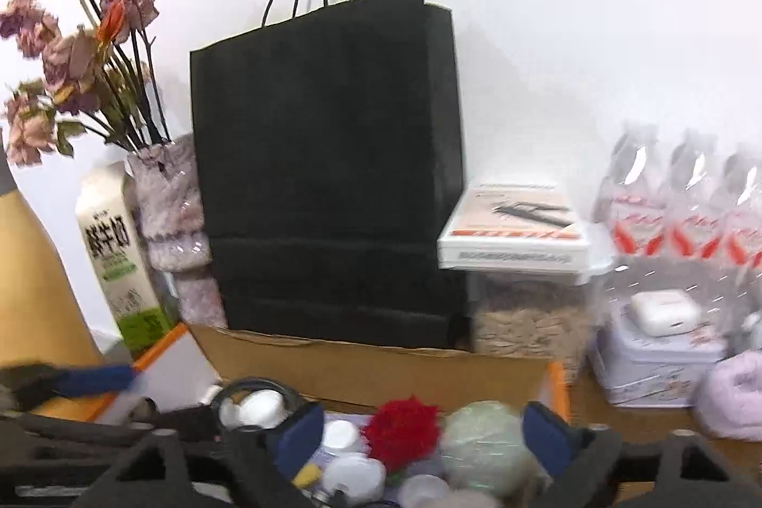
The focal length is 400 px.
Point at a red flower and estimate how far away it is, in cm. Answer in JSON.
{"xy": [405, 432], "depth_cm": 25.2}
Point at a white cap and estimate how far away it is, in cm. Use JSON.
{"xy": [354, 480], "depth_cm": 23.6}
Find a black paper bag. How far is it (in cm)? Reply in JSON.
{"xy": [330, 168], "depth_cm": 29.4}
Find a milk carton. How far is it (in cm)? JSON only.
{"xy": [117, 253], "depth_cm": 36.0}
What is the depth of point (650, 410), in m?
0.29
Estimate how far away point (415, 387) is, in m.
0.29
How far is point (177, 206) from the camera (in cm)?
35.0
